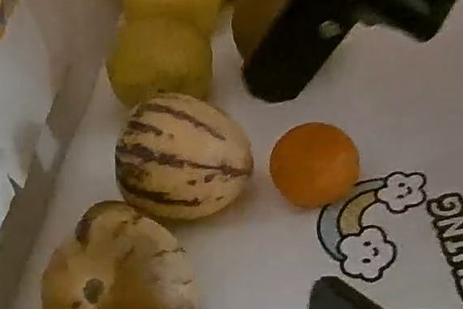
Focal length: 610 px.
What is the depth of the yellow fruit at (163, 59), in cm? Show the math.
Real size ~ 5.2 cm
Edge pixels: (107, 65), (211, 54)
Apparent size = sqrt((211 - 107)**2 + (65 - 54)**2) = 105 px
Depth = focal length * real size / apparent size = 610 * 5.2 / 105 = 30.2 cm
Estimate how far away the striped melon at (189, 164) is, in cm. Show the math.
Real size ~ 4.9 cm
Edge pixels: (122, 132), (242, 190)
Apparent size = sqrt((242 - 122)**2 + (190 - 132)**2) = 133 px
Depth = focal length * real size / apparent size = 610 * 4.9 / 133 = 22.5 cm
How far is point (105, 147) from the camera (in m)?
0.305
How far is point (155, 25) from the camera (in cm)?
30.0
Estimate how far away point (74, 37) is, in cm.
34.7
